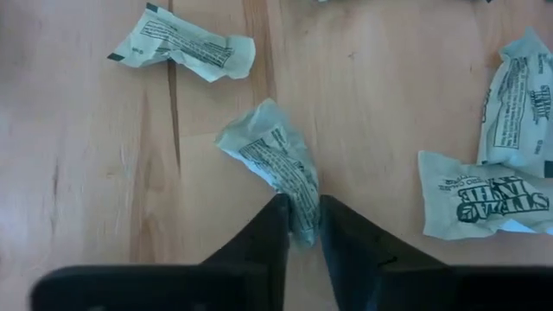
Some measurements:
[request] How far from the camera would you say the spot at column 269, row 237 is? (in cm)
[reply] About 7 cm
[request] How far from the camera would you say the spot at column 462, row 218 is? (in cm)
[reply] About 10 cm
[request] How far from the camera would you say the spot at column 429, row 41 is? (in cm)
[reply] About 12 cm
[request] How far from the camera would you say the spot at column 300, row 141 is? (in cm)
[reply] About 11 cm
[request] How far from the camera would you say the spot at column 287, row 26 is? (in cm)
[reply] About 12 cm
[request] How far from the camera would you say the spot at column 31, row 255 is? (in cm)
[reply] About 12 cm
